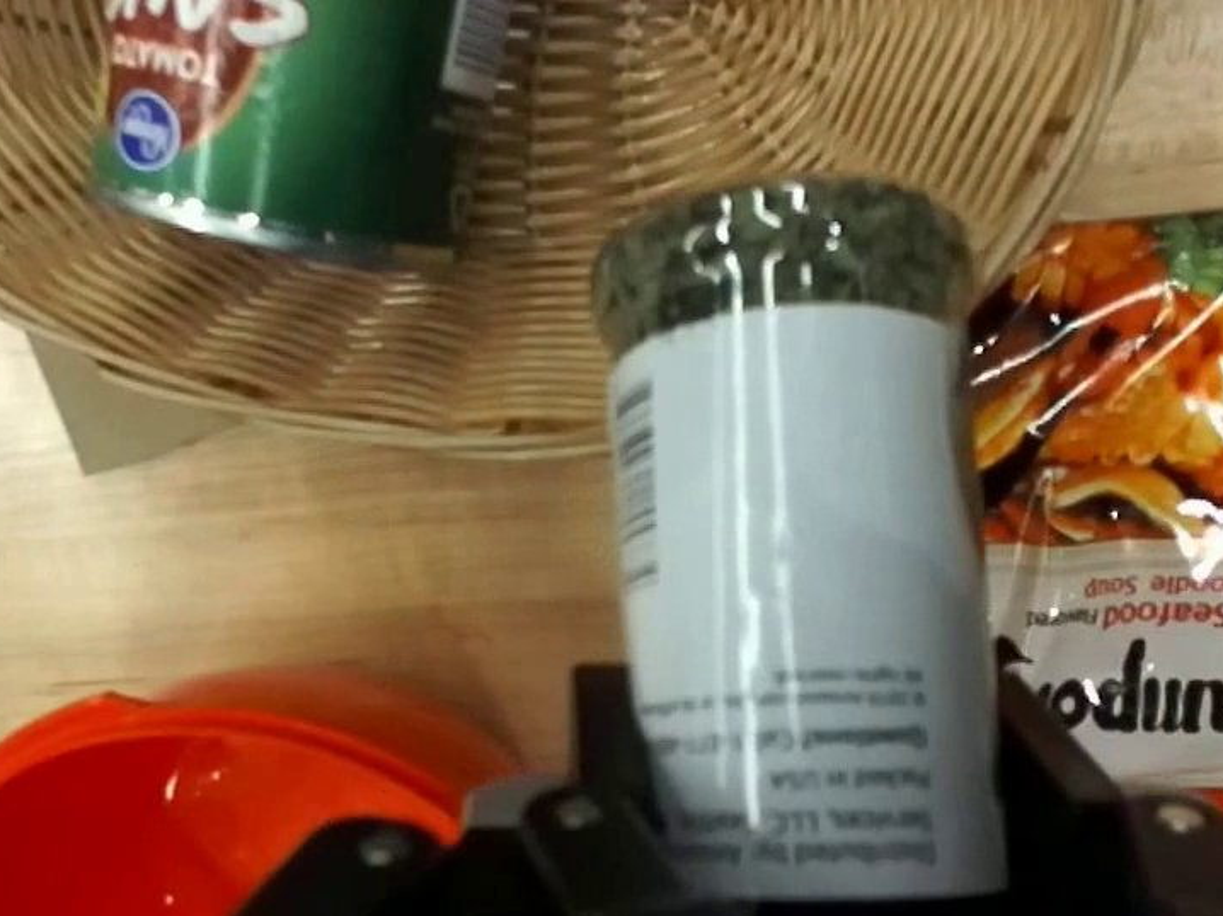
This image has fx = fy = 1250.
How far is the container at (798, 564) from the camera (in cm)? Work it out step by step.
Actual span ≈ 4.0 cm
Edges: (623, 618), (984, 600)
Span in the image = √((984 - 623)² + (618 - 600)²) = 361 px
Depth = focal length × actual span / span in the image = 1250 × 4.0 / 361 = 13.9 cm
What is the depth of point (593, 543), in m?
0.28
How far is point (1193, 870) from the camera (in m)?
0.12
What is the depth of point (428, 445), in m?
0.23
